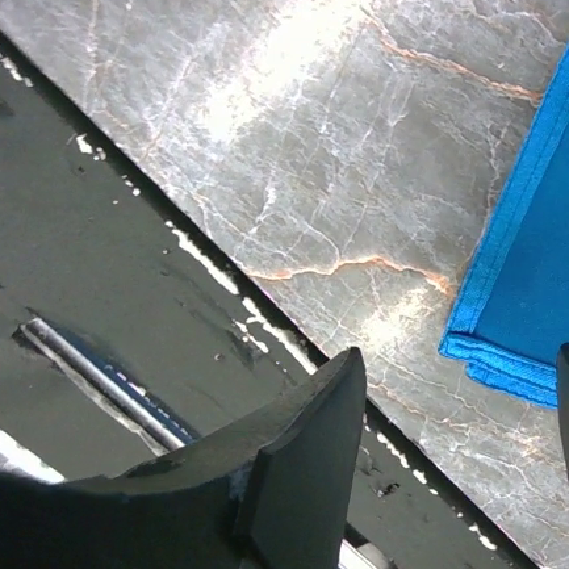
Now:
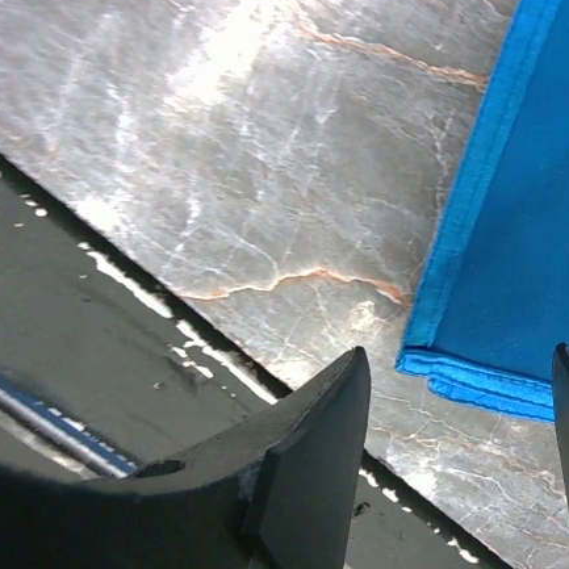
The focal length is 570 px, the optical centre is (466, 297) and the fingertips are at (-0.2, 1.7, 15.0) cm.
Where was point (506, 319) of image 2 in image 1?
[541, 312]
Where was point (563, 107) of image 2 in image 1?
out of view
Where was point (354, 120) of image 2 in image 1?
[420, 125]
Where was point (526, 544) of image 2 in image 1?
[543, 534]
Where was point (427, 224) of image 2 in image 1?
[477, 221]
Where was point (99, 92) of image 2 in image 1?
[201, 89]
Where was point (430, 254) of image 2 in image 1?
[478, 248]
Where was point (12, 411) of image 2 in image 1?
[85, 373]
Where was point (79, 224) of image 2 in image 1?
[168, 204]
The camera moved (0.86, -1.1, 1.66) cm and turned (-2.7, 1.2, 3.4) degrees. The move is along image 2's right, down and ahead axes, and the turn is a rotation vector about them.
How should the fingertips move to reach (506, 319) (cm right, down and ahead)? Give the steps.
Same point in image 1: (541, 312)
Lens distortion: small
Corrected for the turn = (541, 312) rotated by (2.7, -1.2, -3.4) degrees = (529, 281)
Disparity in y = 281 − 319 = -38 px
Pixels from centre = 281 − 297 = -16 px
Depth = (focal length × move down − pixels from centre × move ahead) ÷ disparity = (570 × (-1.1) − (-16) × 1.66) ÷ (-38) = (-627 − (-26.56)) ÷ (-38) = -600.44 ÷ (-38) = 15.8 cm
Right of the camera = (x − centre x) × depth ÷ focal length = (506 − 466) × 15.8 ÷ 570 = 1.1 cm
Down from the camera = (y − centre y) × depth ÷ focal length = (319 − 297) × 15.8 ÷ 570 = 0.6 cm
Offset = (right, down, depth) − fingertips = (1.1, 0.6, 15.8) − (-0.2, 1.7, 15.0) = (1.3, -1.1, 0.8) cm
If I closed now, would that point be between the fingertips? maybe
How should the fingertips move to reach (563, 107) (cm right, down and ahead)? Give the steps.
Same point in image 1: out of view, so can't triangulate
Depth ≈ 13.7 cm
Right of the camera = (x − centre x) × depth ÷ focal length = (563 − 466) × 13.7 ÷ 570 = 2.3 cm
Down from the camera = (y − centre y) × depth ÷ focal length = (107 − 297) × 13.7 ÷ 570 = -4.6 cm
Offset = (right, down, depth) − fingertips = (2.3, -4.6, 13.7) − (-0.2, 1.7, 15.0) = (2.5, -6.3, -1.3) cm
If I closed now, would that point be between the fingertips? no
